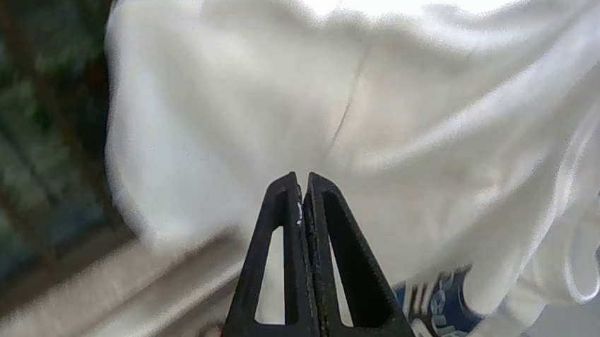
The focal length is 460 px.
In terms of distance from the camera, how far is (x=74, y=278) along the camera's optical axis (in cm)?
79.8

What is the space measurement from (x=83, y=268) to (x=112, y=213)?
124 mm

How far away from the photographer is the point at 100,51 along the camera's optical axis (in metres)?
0.642

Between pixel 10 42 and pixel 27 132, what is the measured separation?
0.450ft

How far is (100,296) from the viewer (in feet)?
2.553

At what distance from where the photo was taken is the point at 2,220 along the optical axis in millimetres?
676

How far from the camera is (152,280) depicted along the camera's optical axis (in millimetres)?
814

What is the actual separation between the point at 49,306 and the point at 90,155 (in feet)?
0.970

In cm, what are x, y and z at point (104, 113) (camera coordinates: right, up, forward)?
(-30.4, 8.6, 70.0)

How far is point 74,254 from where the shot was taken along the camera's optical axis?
773mm

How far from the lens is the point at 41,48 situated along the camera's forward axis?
57.9 cm

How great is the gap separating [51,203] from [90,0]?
341 millimetres

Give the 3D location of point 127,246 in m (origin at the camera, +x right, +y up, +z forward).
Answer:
(-0.329, -0.149, 0.840)

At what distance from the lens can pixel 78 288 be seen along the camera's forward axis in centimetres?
78.6
